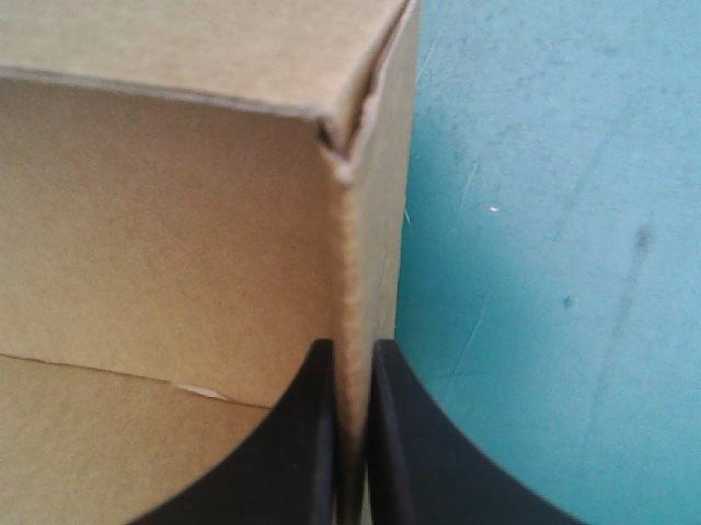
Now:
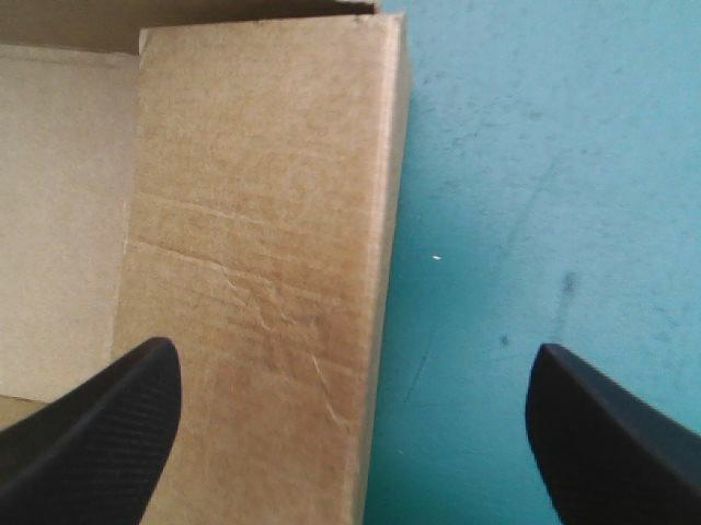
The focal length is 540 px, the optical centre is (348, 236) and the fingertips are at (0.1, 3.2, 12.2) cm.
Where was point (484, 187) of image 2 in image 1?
[550, 130]
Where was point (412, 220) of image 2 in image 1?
[469, 170]
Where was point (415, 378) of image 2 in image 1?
[463, 345]
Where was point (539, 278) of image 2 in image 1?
[609, 232]
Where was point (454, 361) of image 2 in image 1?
[507, 326]
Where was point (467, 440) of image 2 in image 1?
[519, 413]
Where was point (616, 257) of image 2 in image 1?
[697, 207]
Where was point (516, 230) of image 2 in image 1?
[584, 178]
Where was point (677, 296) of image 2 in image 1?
out of view
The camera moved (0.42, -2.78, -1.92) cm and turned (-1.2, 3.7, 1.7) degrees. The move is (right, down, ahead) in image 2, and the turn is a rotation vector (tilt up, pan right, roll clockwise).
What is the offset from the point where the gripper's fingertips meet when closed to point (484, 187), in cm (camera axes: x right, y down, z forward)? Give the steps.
In image 1: (550, 130)
Lens distortion: small
Without the rotation = (550, 130) rotated by (1.2, -3.7, -1.7) degrees = (509, 115)
Shift in y = 115 - 187 = -72 px
Pixels from centre = 115 - 236 = -121 px
Depth = (focal length * move down - pixels from centre * move ahead) / shift = (540 * (-2.78) - (-121) * (-1.92)) / (-72) = (-1501.2 - 232.32) / (-72) = -1733.52 / (-72) = 24.1 cm
Right of the camera = (x - centre x) * depth / focal length = (484 - 348) * 24.1 / 540 = 6.1 cm
Down from the camera = (y - centre y) * depth / focal length = (187 - 236) * 24.1 / 540 = -2.2 cm
Offset = (right, down, depth) - fingertips = (6.1, -2.2, 24.1) - (0.1, 3.2, 12.2) = (6.0, -5.4, 11.9) cm
Would closing now pinch that exact spot? no
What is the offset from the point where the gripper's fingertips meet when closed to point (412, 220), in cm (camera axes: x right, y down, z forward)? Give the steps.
In image 1: (469, 170)
Lens distortion: small
Without the rotation = (469, 170) rotated by (1.2, -3.7, -1.7) degrees = (431, 156)
Shift in y = 156 - 220 = -64 px
Pixels from centre = 156 - 236 = -80 px
Depth = (focal length * move down - pixels from centre * move ahead) / shift = (540 * (-2.78) - (-80) * (-1.92)) / (-64) = (-1501.2 - 153.6) / (-64) = -1654.8 / (-64) = 25.9 cm
Right of the camera = (x - centre x) * depth / focal length = (412 - 348) * 25.9 / 540 = 3.1 cm
Down from the camera = (y - centre y) * depth / focal length = (220 - 236) * 25.9 / 540 = -0.8 cm
Offset = (right, down, depth) - fingertips = (3.1, -0.8, 25.9) - (0.1, 3.2, 12.2) = (3.0, -4.0, 13.7) cm
Would closing now pinch that exact spot? no
